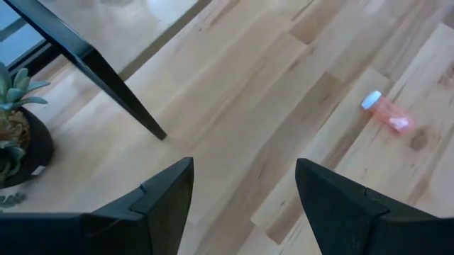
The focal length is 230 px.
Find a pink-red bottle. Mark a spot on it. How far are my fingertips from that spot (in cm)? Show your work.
Where the fingertips would meet: pixel (250, 169), depth ~ 11.0 cm
Pink-red bottle: pixel (376, 103), depth ~ 30.5 cm
Ahead = object depth - fingertip depth = 30.5 - 11.0 = 19.5 cm
Right of the fingertips ~ 18.7 cm
Down from the fingertips ~ -5.4 cm
Distance = sqrt(ahead**2 + right**2 + down**2) = sqrt(19.5**2 + 18.7**2 + (-5.4)**2) = 27.6 cm
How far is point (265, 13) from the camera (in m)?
0.363
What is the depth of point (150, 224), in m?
0.059
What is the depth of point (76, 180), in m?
0.285
